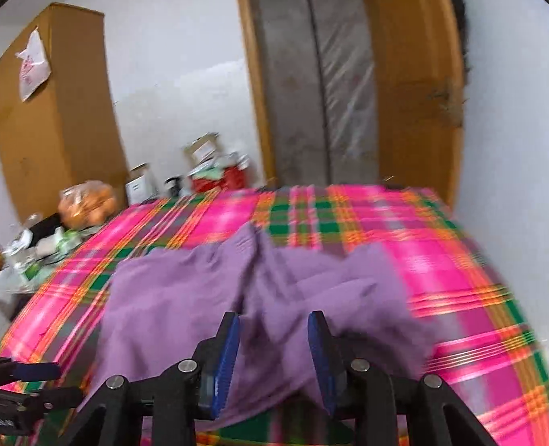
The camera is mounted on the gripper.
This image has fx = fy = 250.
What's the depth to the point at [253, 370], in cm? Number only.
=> 13.9
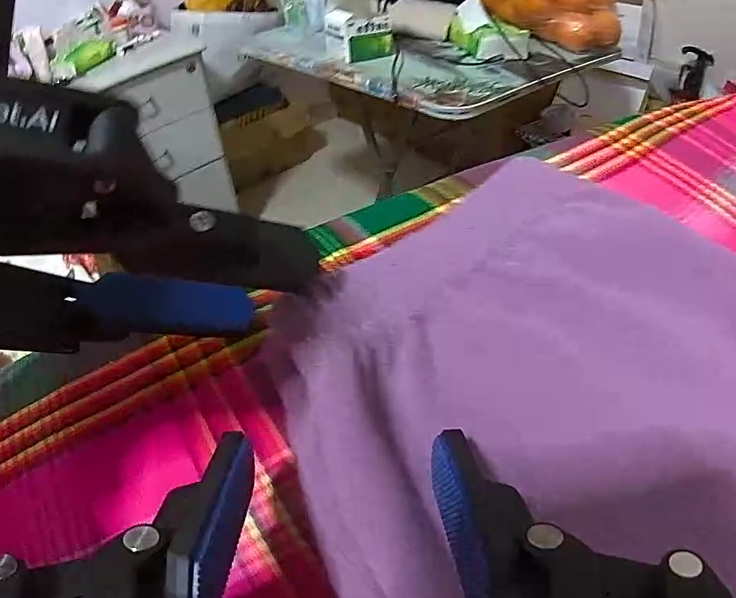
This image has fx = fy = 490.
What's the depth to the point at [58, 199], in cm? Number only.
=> 7.5
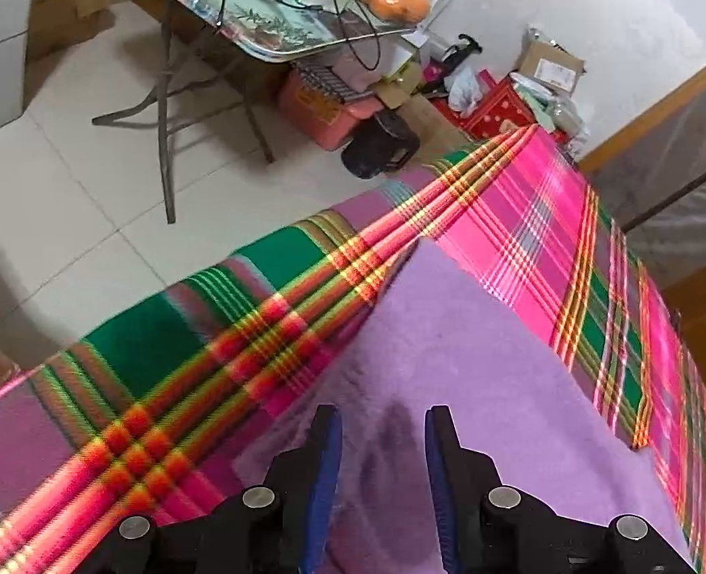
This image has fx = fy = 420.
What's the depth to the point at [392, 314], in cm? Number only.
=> 16.9
